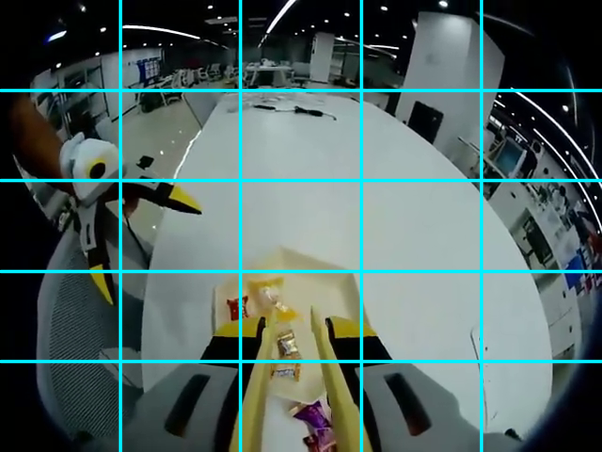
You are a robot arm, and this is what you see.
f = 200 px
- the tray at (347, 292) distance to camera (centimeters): 28.0
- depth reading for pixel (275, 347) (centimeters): 22.8
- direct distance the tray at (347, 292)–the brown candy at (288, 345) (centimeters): 11.6
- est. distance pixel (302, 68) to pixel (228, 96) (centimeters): 475.7
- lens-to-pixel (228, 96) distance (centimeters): 104.8
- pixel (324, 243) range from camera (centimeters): 35.5
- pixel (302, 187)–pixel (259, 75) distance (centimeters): 511.0
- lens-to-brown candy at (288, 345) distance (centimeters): 22.7
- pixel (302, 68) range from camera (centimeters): 413.0
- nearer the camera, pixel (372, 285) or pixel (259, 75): pixel (372, 285)
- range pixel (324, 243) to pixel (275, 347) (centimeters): 19.7
